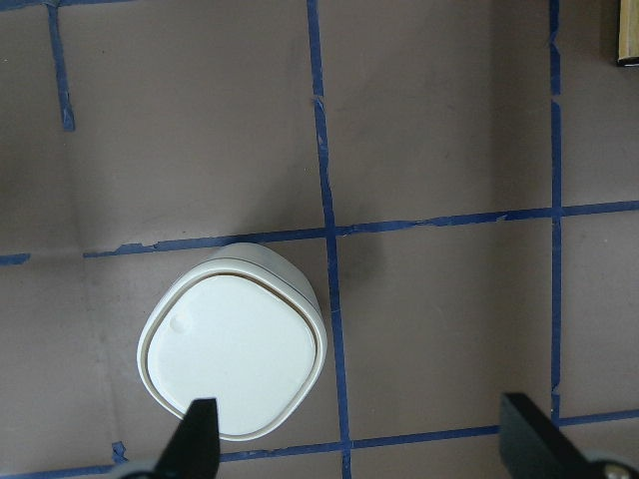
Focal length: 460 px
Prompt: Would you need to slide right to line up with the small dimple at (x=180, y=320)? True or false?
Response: false

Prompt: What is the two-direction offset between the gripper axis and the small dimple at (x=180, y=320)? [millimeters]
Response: left 116 mm / down 21 mm

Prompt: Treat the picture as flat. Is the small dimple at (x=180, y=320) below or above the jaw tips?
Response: above

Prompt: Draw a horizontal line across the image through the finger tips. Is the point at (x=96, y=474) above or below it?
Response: below

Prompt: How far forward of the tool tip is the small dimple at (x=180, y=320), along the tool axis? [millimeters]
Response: 177 mm

